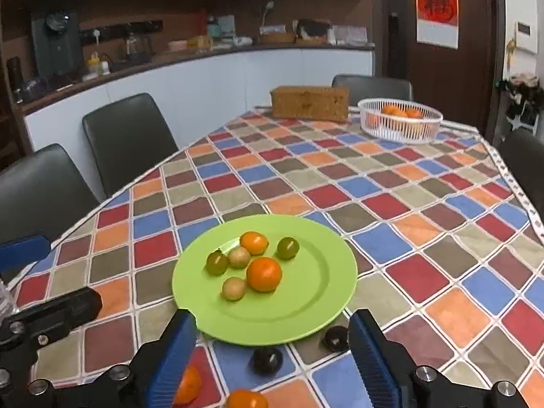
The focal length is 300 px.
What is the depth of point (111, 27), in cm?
117.6
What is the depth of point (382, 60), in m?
1.731
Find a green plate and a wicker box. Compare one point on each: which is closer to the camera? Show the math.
Green plate: pixel (317, 285), depth: about 33.5 cm
Wicker box: pixel (315, 103), depth: about 87.3 cm
Compare the depths: 33.5 < 87.3
Closer to the camera: green plate
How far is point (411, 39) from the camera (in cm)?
168.4
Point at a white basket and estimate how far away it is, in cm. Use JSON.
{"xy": [387, 127], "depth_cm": 73.0}
